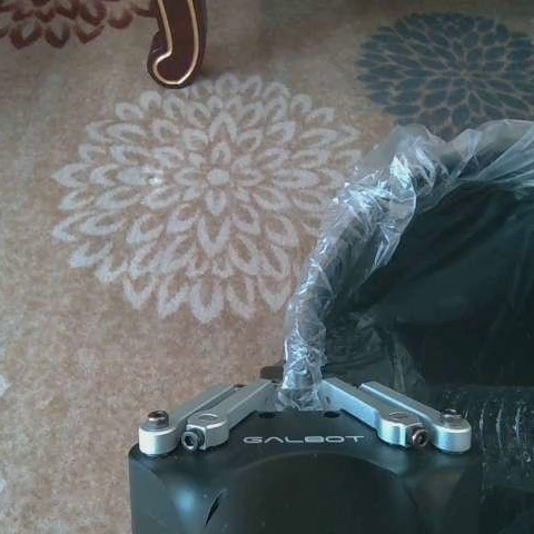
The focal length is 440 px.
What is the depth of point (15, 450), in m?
0.437
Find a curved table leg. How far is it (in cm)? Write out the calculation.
Location: (178, 45)
Endpoints: (153, 39), (205, 46)
Size in pixels = √((205 - 153)² + (46 - 39)²) = 52 px
Physical size ≈ 8.1 cm
Distance from the camera = focal length · physical size / size in pixels = 440 · 8.1 / 52 = 68.5 cm
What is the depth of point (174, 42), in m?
0.645
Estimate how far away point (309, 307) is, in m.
0.163
